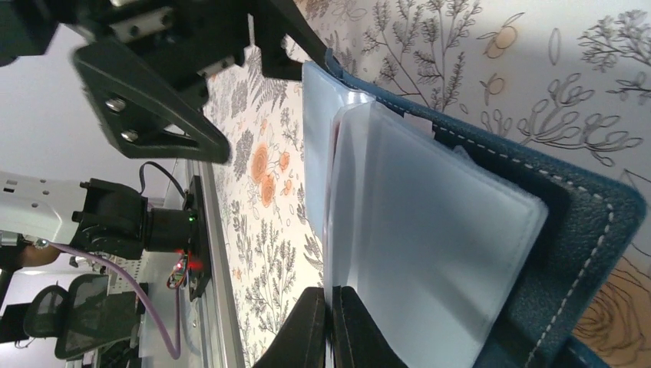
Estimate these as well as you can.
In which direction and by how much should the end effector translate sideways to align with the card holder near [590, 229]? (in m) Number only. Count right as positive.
0.049

